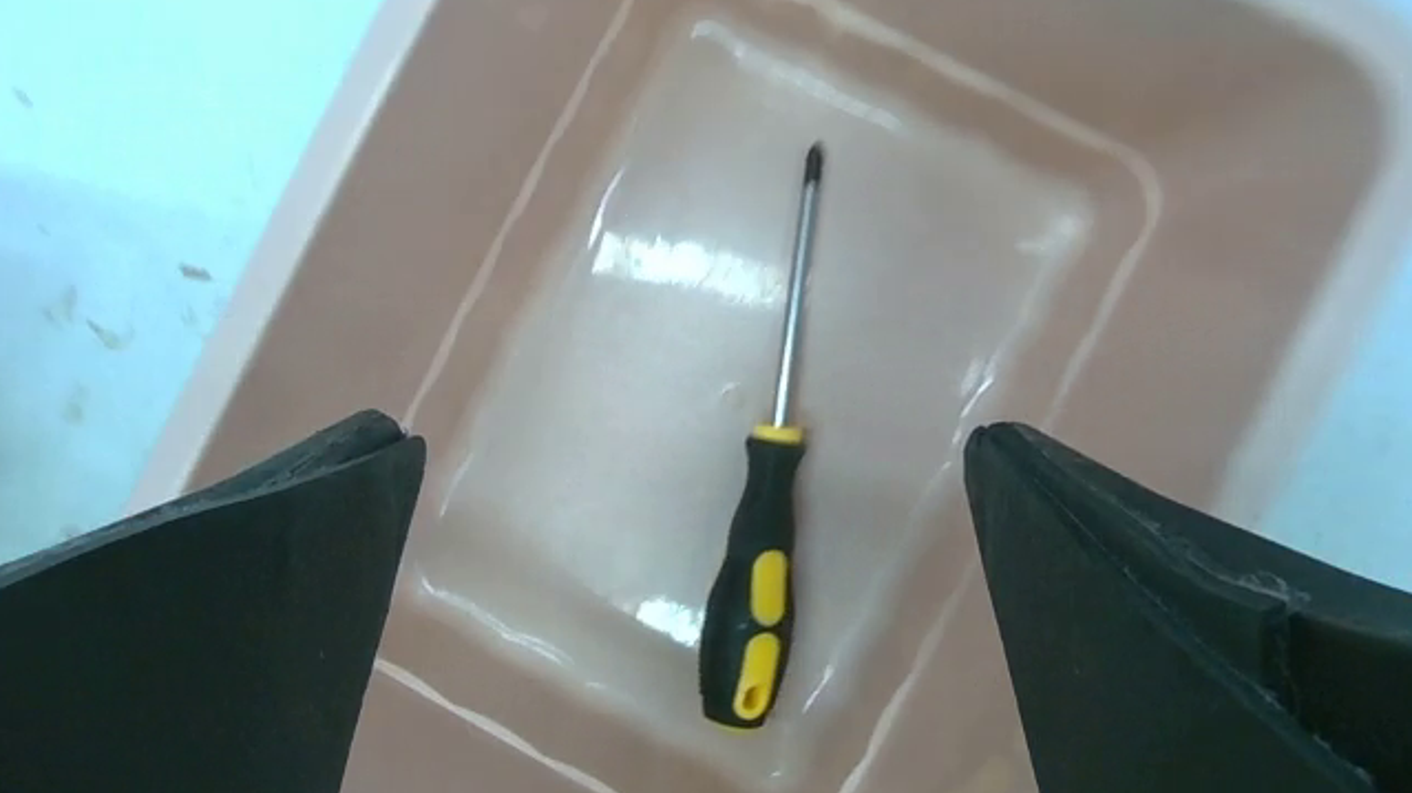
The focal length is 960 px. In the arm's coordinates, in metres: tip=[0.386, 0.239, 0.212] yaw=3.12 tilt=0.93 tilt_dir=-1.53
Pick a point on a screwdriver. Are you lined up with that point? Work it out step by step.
Screwdriver: at (750, 597)
Spot straight below the gripper: (740, 400)
Gap right in the picture ≈ 0.003 m
Gap up in the picture ≈ -0.063 m
Picture right, in the arm's axes = (cos(yaw), sin(yaw)) = (cos(3.12), sin(3.12)) = (-1.000, 0.022)
Picture up, in the arm's axes = (-sin(yaw), cos(yaw)) = (-0.022, -1.000)
Move = gap right × picture right + gap up × picture up = 0.003 × (-1.000, 0.022) + (-0.063) × (-0.022, -1.000) = (-0.002, 0.063) m
New position = tip + move = (0.386, 0.239) + (-0.002, 0.063) = (0.384, 0.302) m
Length of the move = √((-0.002)² + 0.063²) = 0.063 m
Lined up (within 0.02 m)? 0.063 ≥ 0.02, so no
